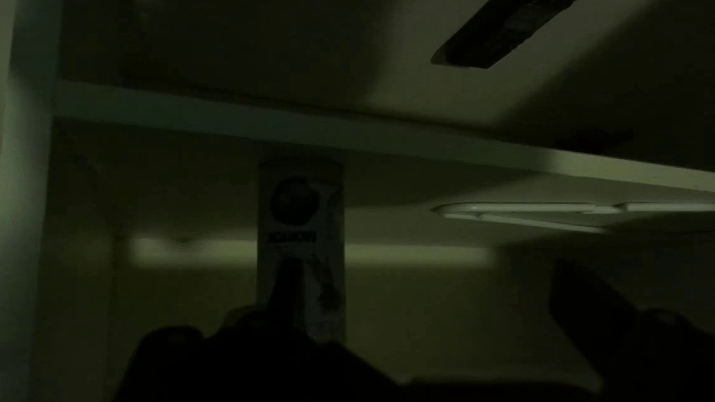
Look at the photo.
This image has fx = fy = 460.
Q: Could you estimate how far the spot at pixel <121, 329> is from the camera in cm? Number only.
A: 46.9
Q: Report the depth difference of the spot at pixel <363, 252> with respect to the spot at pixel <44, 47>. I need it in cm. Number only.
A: 46.2
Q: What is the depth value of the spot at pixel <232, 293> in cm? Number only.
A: 52.3
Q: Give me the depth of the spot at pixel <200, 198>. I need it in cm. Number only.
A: 28.6
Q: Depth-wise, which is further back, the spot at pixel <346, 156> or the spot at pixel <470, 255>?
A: spot at pixel <470, 255>
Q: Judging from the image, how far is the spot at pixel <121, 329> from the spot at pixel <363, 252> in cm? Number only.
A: 29.6
